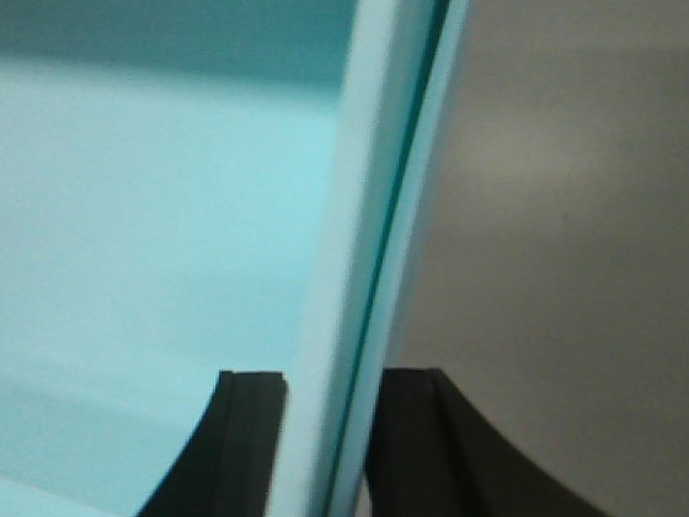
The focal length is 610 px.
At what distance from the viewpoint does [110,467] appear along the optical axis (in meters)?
0.226

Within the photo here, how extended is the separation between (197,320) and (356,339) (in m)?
0.113

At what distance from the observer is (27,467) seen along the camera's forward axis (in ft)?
0.745

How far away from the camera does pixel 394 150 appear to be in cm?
10.6

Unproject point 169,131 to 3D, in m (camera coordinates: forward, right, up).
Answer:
(0.200, -0.058, 0.042)

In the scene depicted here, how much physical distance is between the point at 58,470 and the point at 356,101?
0.199 m

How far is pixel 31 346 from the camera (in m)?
0.220

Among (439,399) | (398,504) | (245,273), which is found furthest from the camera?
(245,273)

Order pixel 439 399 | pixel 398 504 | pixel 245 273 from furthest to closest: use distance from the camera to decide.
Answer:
pixel 245 273, pixel 439 399, pixel 398 504

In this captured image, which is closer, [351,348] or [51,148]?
[351,348]

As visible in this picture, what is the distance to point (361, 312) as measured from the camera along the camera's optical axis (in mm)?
105

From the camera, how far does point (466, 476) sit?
0.266 ft

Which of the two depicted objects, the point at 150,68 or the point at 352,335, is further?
the point at 150,68

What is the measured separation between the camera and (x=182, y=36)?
202 millimetres

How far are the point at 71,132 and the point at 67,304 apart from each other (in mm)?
60

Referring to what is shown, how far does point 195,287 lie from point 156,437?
2.53 inches

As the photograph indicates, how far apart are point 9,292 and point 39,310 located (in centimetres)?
1.5

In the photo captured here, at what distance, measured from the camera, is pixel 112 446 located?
223 mm

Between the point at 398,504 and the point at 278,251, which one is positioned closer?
the point at 398,504

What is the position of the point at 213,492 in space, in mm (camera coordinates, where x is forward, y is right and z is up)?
(78, -17, -30)

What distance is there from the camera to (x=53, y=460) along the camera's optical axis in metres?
0.226

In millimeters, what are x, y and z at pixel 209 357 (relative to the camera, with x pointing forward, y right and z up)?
(212, -47, -34)
